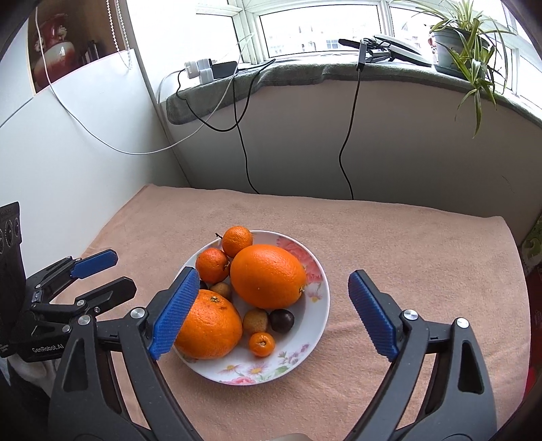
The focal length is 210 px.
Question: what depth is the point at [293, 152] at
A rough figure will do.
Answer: 426 mm

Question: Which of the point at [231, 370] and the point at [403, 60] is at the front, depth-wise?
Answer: the point at [231, 370]

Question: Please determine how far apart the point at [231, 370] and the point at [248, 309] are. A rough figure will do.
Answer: 72 mm

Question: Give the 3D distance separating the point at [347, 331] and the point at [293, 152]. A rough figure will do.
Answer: 353 mm

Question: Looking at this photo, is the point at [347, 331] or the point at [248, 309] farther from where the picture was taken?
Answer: the point at [248, 309]

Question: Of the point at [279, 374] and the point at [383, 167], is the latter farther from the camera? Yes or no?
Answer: yes

